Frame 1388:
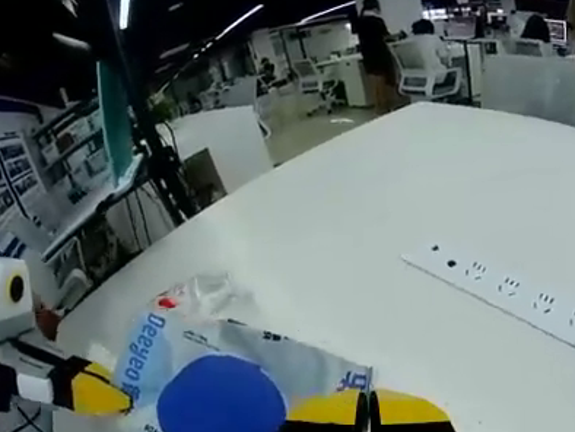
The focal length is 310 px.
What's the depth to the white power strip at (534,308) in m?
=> 0.212 meters
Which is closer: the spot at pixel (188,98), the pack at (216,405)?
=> the pack at (216,405)
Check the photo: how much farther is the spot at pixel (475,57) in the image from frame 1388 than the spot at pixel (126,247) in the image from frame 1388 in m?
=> 1.124 meters
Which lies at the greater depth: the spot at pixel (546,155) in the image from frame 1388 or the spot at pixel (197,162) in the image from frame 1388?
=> the spot at pixel (197,162) in the image from frame 1388
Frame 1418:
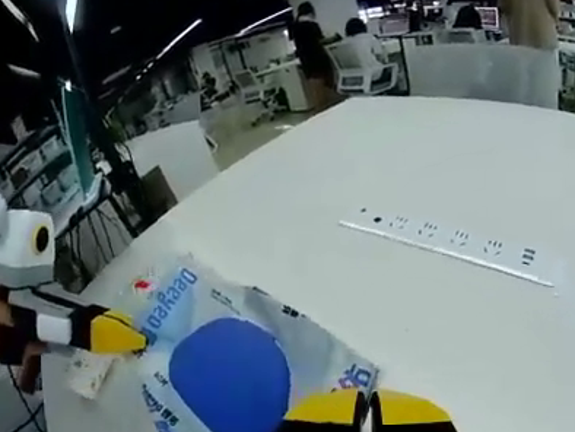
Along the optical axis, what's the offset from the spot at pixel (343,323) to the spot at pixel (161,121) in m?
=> 4.437 meters
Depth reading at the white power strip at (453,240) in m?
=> 0.315 meters
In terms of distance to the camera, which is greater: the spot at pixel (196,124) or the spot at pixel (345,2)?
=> the spot at pixel (345,2)
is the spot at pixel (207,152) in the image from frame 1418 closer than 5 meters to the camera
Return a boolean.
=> true
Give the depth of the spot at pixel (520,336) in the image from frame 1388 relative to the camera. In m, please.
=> 0.198 meters
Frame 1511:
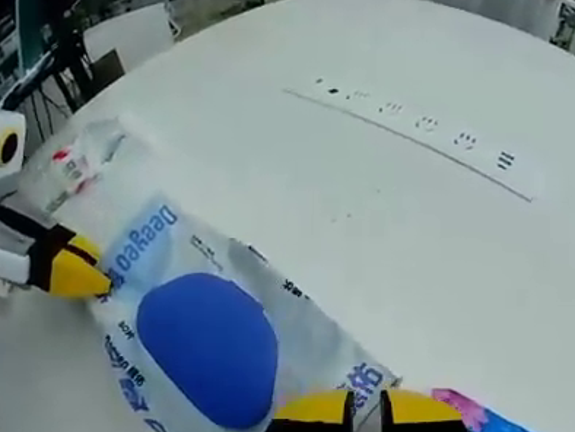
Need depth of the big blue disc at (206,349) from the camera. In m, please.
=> 0.167 meters
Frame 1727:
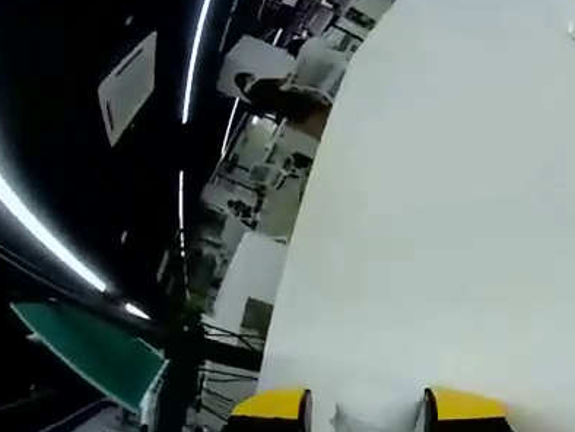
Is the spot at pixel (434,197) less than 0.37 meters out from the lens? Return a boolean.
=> true
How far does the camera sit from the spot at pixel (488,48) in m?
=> 0.160 meters
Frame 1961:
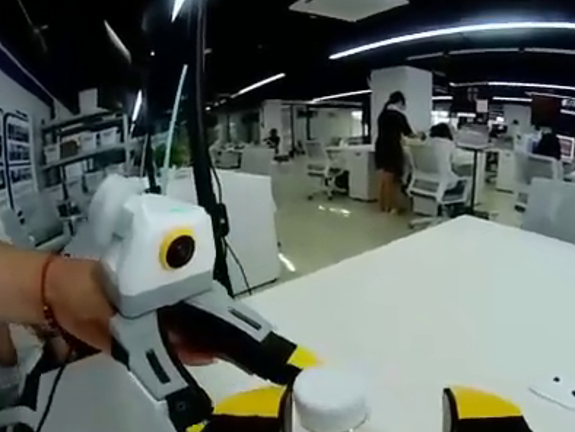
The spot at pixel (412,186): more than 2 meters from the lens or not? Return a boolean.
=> true
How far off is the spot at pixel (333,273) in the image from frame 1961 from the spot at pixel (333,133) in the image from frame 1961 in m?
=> 5.181 meters
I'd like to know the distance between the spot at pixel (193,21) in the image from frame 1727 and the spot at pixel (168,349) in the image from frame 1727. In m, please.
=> 4.607 meters
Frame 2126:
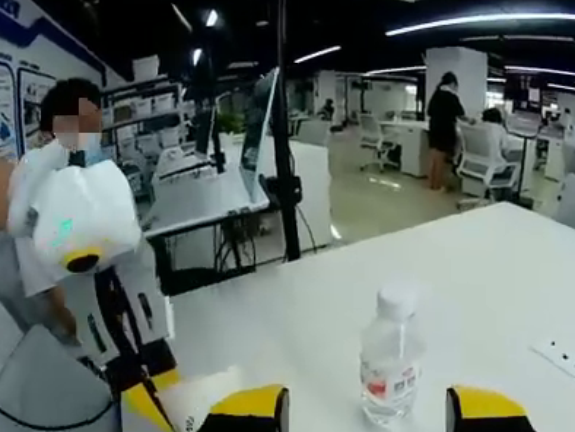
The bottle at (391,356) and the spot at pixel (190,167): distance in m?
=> 1.309 meters
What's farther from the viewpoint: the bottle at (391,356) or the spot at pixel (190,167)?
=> the spot at pixel (190,167)
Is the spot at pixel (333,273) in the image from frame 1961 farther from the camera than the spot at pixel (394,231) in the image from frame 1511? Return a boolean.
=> true
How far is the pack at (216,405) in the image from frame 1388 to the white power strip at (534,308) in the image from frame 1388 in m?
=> 0.286 meters
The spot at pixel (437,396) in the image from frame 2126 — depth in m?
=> 0.294 meters
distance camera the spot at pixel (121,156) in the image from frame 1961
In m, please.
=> 4.043 meters
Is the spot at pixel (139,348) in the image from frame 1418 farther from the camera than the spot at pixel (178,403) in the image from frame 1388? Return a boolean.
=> true
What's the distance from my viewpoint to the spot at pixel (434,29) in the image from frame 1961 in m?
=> 3.461 meters
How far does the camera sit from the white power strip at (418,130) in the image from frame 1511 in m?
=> 0.268 meters
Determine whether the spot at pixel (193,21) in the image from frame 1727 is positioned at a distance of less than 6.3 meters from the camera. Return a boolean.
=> true
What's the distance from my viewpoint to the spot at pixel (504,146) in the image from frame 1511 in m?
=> 0.240 meters
